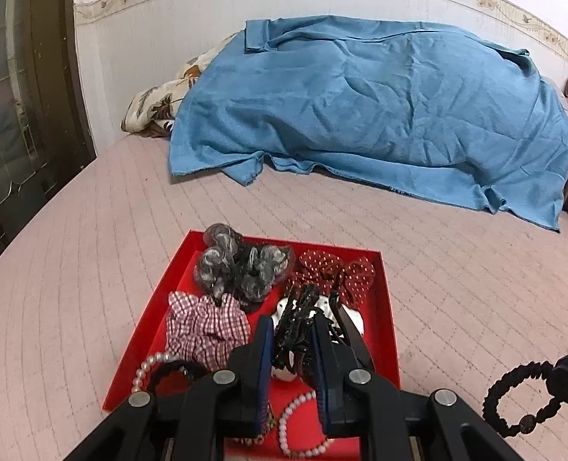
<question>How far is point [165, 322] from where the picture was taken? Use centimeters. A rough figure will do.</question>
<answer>That's 26 cm.</answer>
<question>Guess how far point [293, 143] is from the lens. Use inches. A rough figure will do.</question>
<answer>22 in or so.</answer>
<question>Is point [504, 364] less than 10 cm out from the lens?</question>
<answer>No.</answer>
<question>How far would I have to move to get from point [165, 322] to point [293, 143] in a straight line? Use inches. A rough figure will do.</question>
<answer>Approximately 16 in.</answer>
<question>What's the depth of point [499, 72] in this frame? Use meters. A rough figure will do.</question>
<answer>It's roughly 0.43 m from the lens.</answer>
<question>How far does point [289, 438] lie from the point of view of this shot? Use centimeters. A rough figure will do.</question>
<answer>It's about 18 cm away.</answer>
